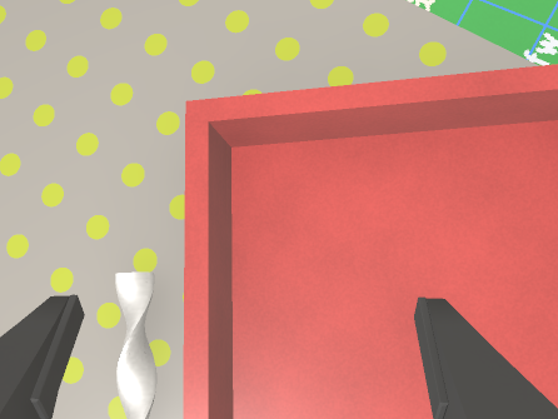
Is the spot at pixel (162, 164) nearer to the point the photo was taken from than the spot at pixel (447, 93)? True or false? False
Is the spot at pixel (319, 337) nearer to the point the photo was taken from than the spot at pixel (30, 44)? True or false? True
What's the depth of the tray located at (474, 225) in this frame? From the viewpoint of this photo, the tray located at (474, 225) is 0.149 m away.
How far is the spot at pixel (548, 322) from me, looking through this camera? The spot at pixel (548, 322) sits 0.141 m from the camera.
